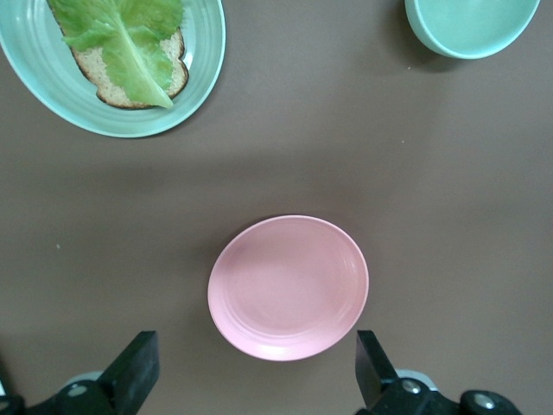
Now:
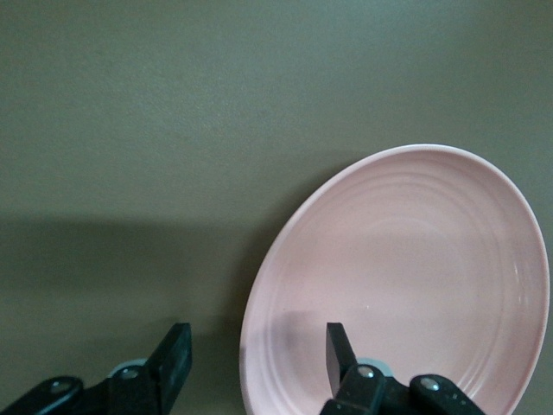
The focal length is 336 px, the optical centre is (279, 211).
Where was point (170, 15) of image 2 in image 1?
[158, 186]
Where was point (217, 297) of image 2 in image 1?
[202, 285]
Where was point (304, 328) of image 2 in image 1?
[243, 293]
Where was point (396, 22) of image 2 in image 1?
[260, 154]
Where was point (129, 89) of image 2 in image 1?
[150, 217]
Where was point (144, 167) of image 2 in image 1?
[163, 243]
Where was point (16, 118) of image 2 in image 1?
[117, 236]
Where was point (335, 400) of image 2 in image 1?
on the gripper
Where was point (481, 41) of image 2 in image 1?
[313, 146]
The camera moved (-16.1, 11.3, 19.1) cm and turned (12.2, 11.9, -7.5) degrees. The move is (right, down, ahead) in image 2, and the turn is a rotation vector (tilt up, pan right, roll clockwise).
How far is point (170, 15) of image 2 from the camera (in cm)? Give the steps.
Same point in image 1: (158, 186)
Lens distortion: small
With the camera's turn undone = (158, 186) rotated by (-12.2, -11.9, 7.5) degrees = (71, 237)
Shift in y = 237 - 15 = 222 px
Pixels from centre = 237 - 211 = 26 px
Depth = (focal length × move down - pixels from centre × move ahead) / shift = (336 × 11.3 - 26 × 19.1) / 222 = (3796.8 - 496.6) / 222 = 3300.2 / 222 = 14.9 cm
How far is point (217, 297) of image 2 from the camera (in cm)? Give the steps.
Same point in image 1: (202, 285)
Lens distortion: small
With the camera's turn undone = (202, 285) rotated by (-12.2, -11.9, 7.5) degrees = (99, 357)
Shift in x = 99 - 217 = -118 px
Pixels from centre = 99 - 279 = -180 px
Depth = (focal length × move right - pixels from centre × move ahead) / shift = (336 × (-16.1) - (-180) × 19.1) / (-118) = (-5409.6 - (-3438)) / (-118) = -1971.6 / (-118) = 16.7 cm
